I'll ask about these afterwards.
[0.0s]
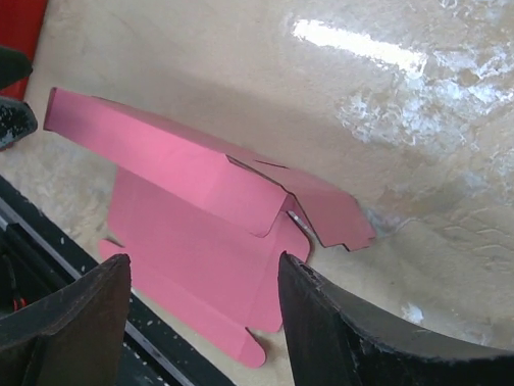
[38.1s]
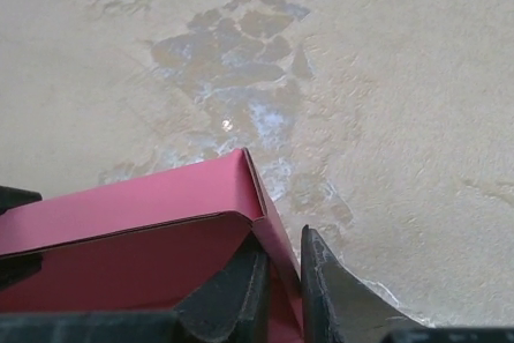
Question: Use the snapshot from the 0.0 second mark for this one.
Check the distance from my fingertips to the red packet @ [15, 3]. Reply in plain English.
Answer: The distance from the fingertips to the red packet @ [15, 3] is 12 inches.

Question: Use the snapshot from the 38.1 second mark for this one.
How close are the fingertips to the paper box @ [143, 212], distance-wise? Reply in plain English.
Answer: The gap between the jaw tips and the paper box @ [143, 212] is about 2 inches.

